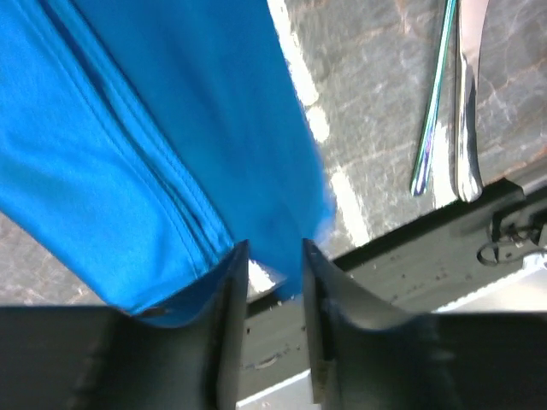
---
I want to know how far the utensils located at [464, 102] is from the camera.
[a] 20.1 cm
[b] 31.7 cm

[a] 20.1 cm

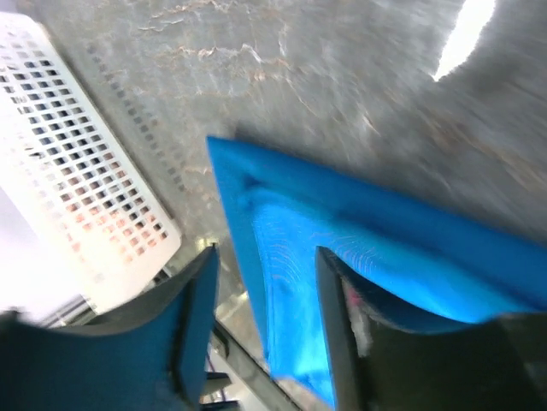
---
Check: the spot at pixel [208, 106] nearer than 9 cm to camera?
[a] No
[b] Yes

[a] No

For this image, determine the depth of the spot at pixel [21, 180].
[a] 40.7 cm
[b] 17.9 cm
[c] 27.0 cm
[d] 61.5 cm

[c] 27.0 cm

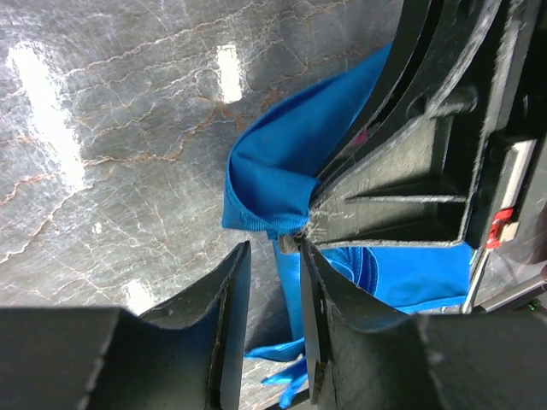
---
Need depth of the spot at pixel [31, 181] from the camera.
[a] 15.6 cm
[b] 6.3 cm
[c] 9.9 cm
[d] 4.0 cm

[a] 15.6 cm

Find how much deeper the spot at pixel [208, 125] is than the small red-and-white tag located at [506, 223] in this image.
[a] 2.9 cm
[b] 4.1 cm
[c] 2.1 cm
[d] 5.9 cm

[b] 4.1 cm

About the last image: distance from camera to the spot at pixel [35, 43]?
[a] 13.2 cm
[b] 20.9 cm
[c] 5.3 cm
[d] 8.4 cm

[a] 13.2 cm

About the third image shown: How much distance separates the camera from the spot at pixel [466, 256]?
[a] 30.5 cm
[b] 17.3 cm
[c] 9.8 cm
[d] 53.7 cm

[a] 30.5 cm

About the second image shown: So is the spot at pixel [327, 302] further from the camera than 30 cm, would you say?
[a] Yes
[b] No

[b] No

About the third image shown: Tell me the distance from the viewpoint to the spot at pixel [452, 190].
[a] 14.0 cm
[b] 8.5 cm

[a] 14.0 cm

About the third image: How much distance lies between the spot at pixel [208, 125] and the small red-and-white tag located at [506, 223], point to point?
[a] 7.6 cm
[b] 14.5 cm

[b] 14.5 cm

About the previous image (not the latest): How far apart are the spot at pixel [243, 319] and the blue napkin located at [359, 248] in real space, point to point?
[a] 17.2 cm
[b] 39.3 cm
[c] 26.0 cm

[c] 26.0 cm

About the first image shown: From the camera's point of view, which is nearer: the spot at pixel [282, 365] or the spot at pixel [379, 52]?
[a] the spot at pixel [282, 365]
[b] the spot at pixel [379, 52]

[b] the spot at pixel [379, 52]

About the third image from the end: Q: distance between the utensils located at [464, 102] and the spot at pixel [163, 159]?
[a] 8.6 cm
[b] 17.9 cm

[b] 17.9 cm

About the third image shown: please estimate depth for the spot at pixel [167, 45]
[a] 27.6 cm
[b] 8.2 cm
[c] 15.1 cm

[c] 15.1 cm

